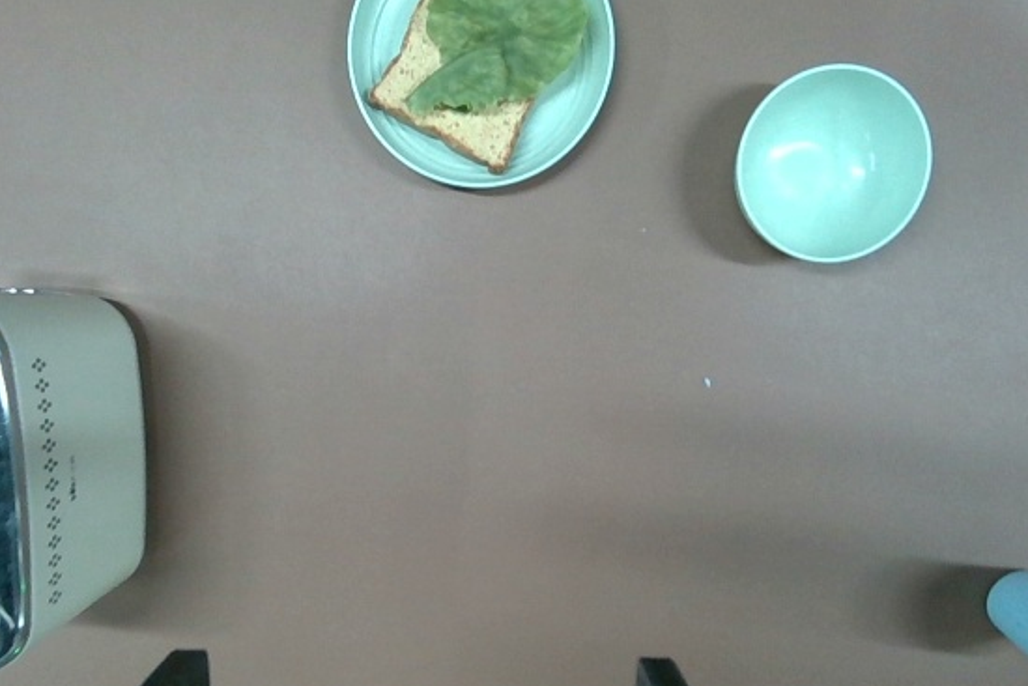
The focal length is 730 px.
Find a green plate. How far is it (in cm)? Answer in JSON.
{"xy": [565, 111], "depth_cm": 55.3}
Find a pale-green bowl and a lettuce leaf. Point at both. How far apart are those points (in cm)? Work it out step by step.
Pale-green bowl: at (834, 152), depth ≈ 54.1 cm
Lettuce leaf: at (507, 27), depth ≈ 52.7 cm
Gap across the image ≈ 26.2 cm
Depth gap = 54.1 − 52.7 = 1.4 cm
Straight-line distance = √(gap across the image² + depth gap²) = √(26.2² + 1.4²) = 26.2 cm
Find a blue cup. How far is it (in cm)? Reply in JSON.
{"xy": [1027, 597], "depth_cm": 55.8}
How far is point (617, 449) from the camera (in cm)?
60.0
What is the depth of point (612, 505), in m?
0.608
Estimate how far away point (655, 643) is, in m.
0.624
